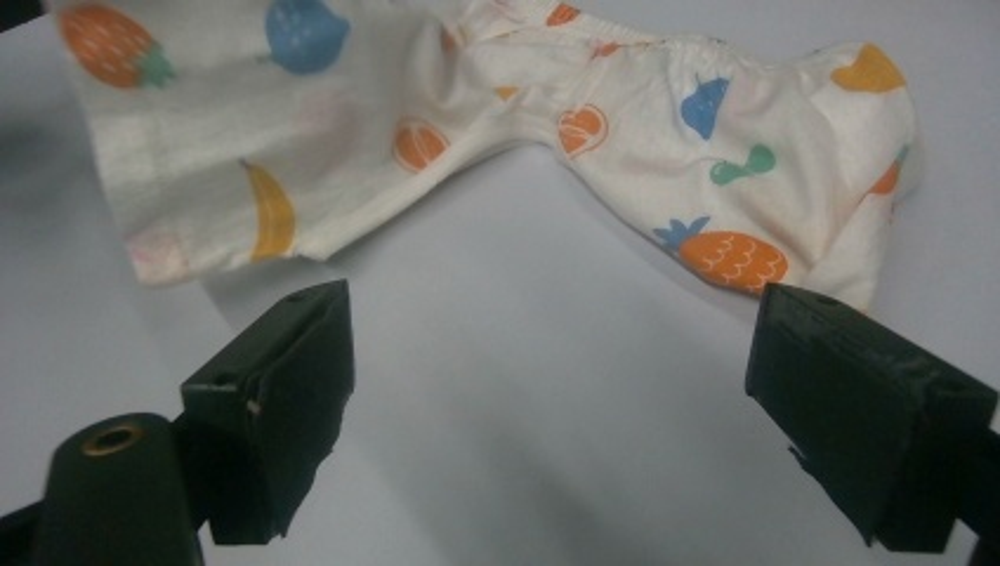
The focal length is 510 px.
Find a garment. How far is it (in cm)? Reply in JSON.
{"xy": [496, 130], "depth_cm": 23.8}
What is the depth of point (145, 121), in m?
0.176
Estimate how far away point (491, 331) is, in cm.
18.8
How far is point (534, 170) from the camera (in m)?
0.231
